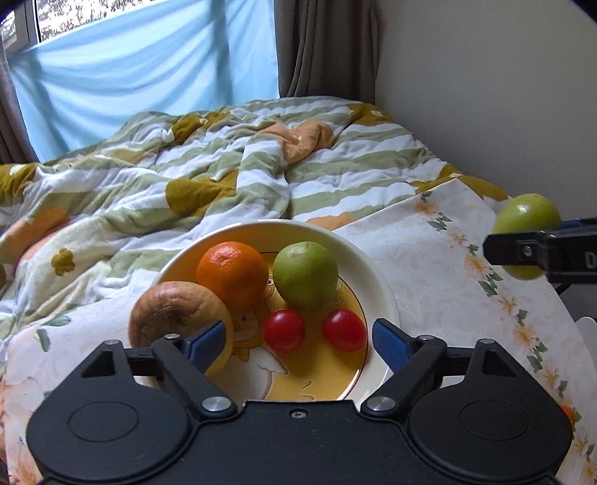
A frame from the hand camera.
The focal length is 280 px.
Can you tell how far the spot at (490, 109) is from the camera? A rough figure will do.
That's 0.60 meters.
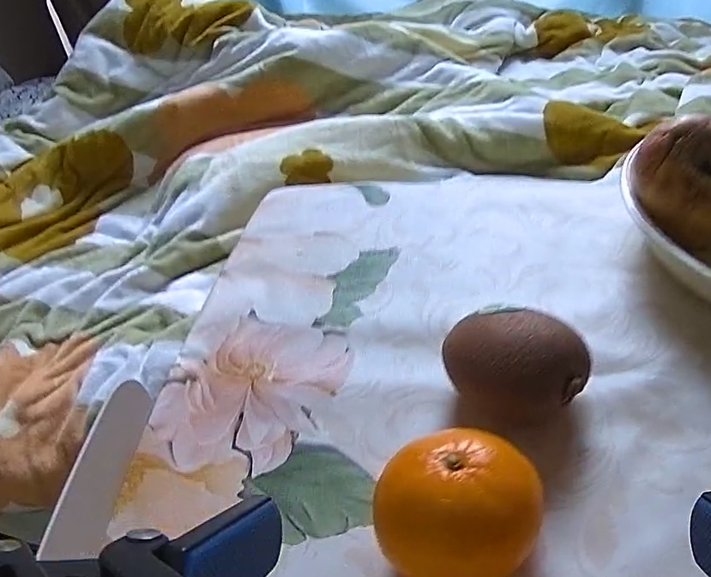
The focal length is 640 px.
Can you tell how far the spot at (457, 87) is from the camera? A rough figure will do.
That's 0.88 meters.
